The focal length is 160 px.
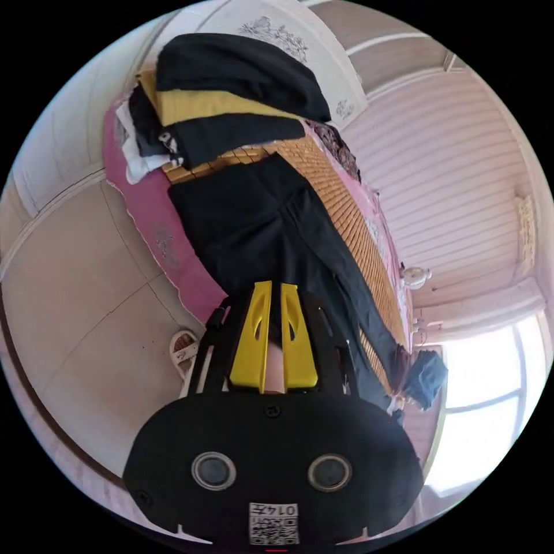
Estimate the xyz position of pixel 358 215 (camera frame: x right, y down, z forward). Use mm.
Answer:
(395, -327, 702)

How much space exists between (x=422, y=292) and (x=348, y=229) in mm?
2081

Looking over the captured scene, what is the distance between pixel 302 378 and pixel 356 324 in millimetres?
380

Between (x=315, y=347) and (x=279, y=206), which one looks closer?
(x=315, y=347)

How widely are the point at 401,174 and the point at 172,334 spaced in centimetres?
221.8

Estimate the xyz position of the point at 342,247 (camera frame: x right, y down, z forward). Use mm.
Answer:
(179, -97, 427)

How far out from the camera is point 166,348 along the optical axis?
19.32 inches

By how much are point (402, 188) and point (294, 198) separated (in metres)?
1.75

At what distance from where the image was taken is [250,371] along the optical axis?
0.206 feet

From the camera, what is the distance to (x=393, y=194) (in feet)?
4.36

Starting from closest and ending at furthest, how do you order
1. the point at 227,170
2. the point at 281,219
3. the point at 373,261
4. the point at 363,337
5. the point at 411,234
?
the point at 227,170 → the point at 281,219 → the point at 363,337 → the point at 373,261 → the point at 411,234

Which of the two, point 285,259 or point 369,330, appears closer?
point 285,259

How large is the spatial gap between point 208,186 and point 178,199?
5.1 centimetres

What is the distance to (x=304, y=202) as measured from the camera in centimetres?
34.9

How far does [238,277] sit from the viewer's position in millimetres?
214

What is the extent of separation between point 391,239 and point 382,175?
0.70 m

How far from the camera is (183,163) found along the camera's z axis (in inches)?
6.20

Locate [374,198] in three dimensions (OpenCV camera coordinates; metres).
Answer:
(0.955, -0.829, 1.326)

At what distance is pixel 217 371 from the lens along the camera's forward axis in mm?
61

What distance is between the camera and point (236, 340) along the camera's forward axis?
75 mm

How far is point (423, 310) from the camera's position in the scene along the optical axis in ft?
5.59

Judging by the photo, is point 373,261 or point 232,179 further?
point 373,261

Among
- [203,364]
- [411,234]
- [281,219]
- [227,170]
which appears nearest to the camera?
[203,364]
